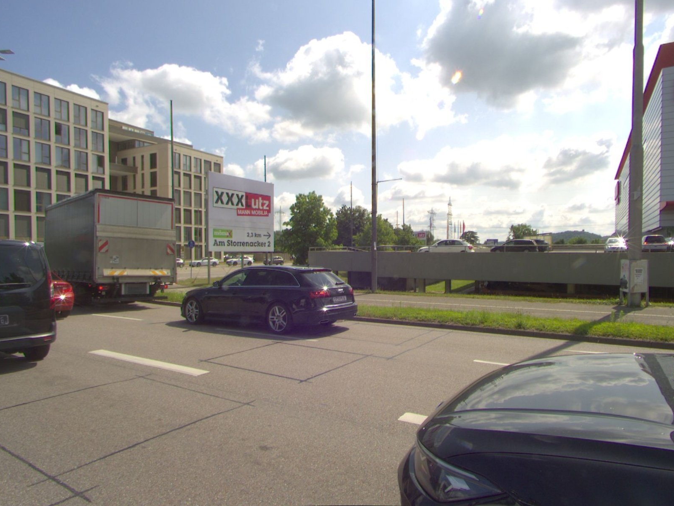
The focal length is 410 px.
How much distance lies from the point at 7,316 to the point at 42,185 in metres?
70.9

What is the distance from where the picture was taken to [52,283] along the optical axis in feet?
20.9

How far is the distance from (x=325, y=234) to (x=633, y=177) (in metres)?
29.6

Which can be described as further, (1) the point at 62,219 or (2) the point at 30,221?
(2) the point at 30,221

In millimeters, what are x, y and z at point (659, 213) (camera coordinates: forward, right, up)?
(56656, 45490, 5380)

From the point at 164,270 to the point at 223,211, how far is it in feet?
30.5

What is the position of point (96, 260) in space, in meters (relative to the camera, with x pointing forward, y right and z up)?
(13.24, -7.52, -0.22)

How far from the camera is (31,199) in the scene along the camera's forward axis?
62.5 m

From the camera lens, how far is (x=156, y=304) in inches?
620

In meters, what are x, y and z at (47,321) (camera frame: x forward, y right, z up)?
(6.23, -4.24, -0.96)

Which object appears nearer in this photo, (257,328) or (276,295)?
(276,295)

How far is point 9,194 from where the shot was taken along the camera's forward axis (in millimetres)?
60440

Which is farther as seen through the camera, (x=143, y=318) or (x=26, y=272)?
(x=143, y=318)

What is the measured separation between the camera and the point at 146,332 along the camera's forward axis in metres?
9.26

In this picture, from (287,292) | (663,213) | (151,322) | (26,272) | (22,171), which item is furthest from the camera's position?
(22,171)

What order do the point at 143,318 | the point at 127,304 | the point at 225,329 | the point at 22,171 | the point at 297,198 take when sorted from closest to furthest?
the point at 225,329, the point at 143,318, the point at 127,304, the point at 297,198, the point at 22,171

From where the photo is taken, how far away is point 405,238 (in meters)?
59.2

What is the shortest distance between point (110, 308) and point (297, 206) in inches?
987

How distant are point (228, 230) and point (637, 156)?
1940cm

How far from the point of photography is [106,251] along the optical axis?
1339cm

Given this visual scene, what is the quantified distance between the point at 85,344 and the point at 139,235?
6961 mm

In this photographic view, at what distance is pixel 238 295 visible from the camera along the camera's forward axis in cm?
947

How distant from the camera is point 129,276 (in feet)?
45.6
